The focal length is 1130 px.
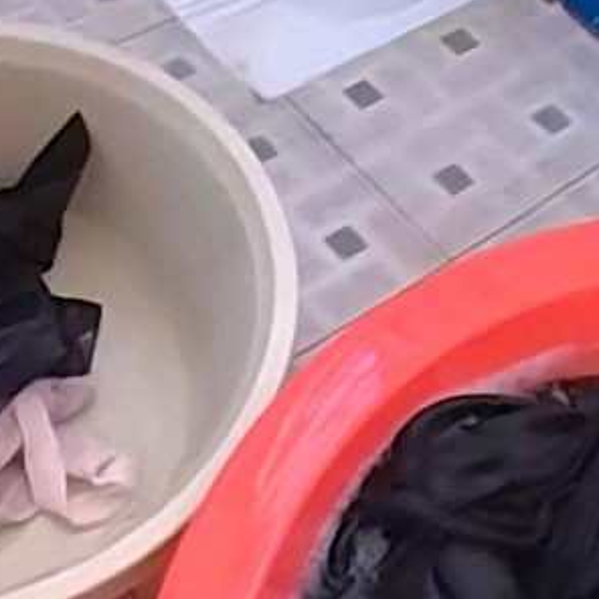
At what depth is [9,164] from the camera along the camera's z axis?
2.260 ft

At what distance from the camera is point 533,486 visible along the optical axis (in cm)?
52.7

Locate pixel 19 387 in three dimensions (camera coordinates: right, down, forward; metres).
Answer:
(-0.152, 0.047, 0.606)

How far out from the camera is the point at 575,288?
0.56 metres

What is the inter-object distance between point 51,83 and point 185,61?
19.8cm

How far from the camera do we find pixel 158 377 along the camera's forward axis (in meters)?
0.79

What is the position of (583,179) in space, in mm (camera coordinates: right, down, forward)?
(203, -88, 820)

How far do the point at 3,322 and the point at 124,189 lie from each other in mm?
151

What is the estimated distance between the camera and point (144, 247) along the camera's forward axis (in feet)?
2.44

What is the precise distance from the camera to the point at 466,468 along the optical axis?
54.1 centimetres

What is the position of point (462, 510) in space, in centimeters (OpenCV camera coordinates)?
(7.4, 9.6, 52.9)

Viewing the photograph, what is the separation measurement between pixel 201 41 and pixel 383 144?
0.18 metres

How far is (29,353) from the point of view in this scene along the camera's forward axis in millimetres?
602

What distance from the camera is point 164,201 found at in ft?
2.34

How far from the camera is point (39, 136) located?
67.9cm
